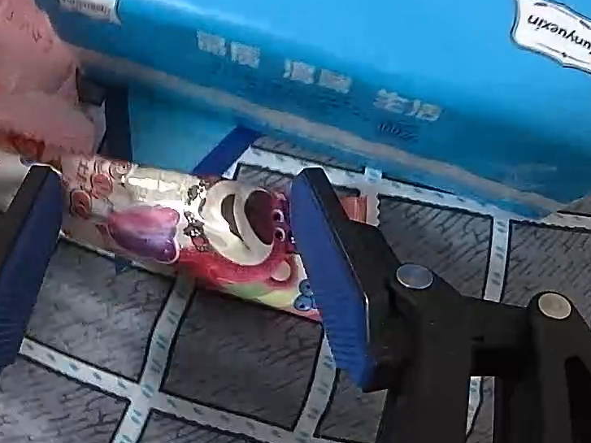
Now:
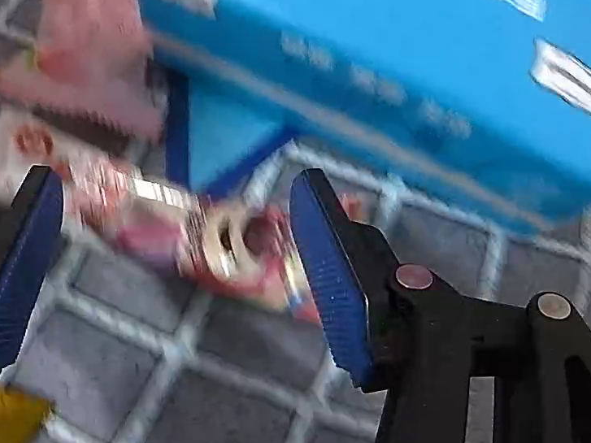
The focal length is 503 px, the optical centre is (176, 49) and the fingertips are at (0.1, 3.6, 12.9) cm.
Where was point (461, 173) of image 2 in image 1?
[441, 160]
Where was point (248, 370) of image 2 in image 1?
[224, 409]
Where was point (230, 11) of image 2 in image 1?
[135, 15]
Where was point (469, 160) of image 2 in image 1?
[448, 146]
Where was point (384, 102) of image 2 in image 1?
[329, 94]
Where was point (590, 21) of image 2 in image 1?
out of view
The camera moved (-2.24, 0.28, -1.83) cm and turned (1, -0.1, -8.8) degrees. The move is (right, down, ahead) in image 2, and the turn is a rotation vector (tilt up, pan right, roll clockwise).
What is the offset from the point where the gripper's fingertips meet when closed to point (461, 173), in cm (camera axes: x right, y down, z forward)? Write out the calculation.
In image 1: (441, 160)
Lens distortion: too large to triangulate
Depth ≈ 12.5 cm
Right of the camera ≈ 8.2 cm
Down from the camera ≈ 3.6 cm
From the fingertips = (right, down, depth) − fingertips = (8.2, 3.6, 12.5) − (0.1, 3.6, 12.9) = (8.1, 0.0, -0.4) cm
Would closing now pinch that exact spot? no
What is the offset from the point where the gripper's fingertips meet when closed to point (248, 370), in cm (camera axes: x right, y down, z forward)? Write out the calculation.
In image 1: (224, 409)
Lens distortion: too large to triangulate
Depth ≈ 11.8 cm
Right of the camera ≈ 2.0 cm
Down from the camera ≈ 8.9 cm
From the fingertips = (right, down, depth) − fingertips = (2.0, 8.9, 11.8) − (0.1, 3.6, 12.9) = (1.9, 5.3, -1.1) cm
Would closing now pinch that exact spot? no
